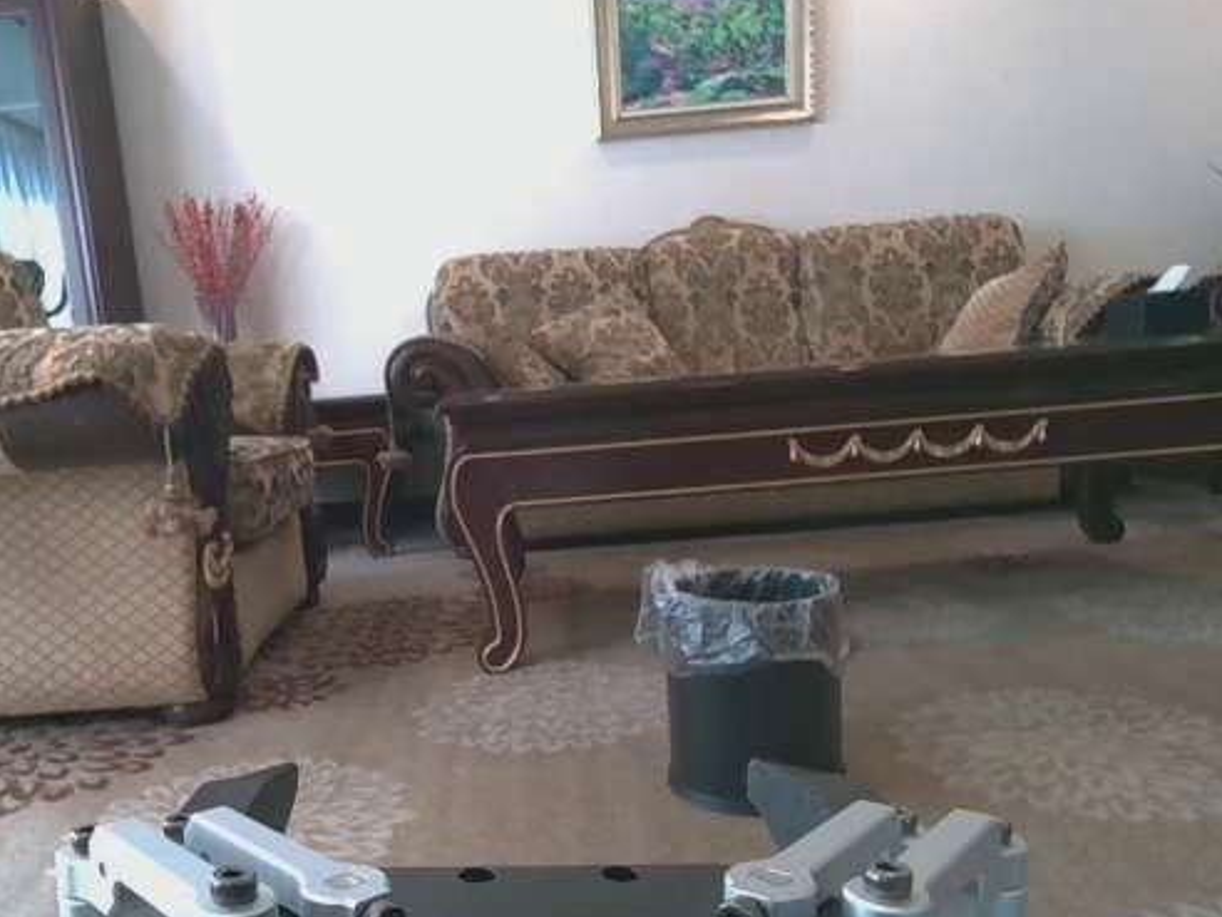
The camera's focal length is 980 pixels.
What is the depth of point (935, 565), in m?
2.38
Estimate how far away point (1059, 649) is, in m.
1.68
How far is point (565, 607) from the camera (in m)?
2.28
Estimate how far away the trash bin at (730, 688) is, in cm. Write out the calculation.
Real span: about 19.8 cm
Edges: (670, 687), (839, 691)
Span in pixels = sqrt((839 - 670)^2 + (691 - 687)^2) = 169 px
Depth = focal length * real span / span in pixels = 980 * 19.8 / 169 = 114.8 cm
